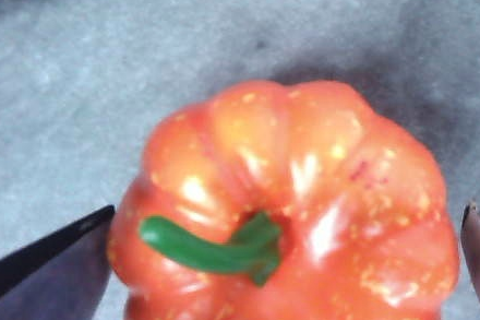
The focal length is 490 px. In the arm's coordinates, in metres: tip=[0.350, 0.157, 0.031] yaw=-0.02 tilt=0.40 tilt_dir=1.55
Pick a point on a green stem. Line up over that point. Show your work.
Green stem: pixel (212, 248)
Where the gripper would land: (291, 219)
Error right in the picture ≈ -0.014 m
Error up in the picture ≈ 0.003 m
Picture right, in the arm's axes = (cos(yaw), sin(yaw)) = (cos(-0.02), sin(-0.02)) = (1.000, -0.020)
Picture up, in the arm's axes = (-sin(yaw), cos(yaw)) = (0.020, 1.000)
Move = error right × picture right + error up × picture up = -0.014 × (1.000, -0.020) + 0.003 × (0.020, 1.000) = (-0.014, 0.003) m
New position = tip + move = (0.350, 0.157) + (-0.014, 0.003) = (0.336, 0.160) m
Distance to move = √((-0.014)² + 0.003²) = 0.014 m
Lined up before moving (within 0.02 m)? 0.014 < 0.02, so yes
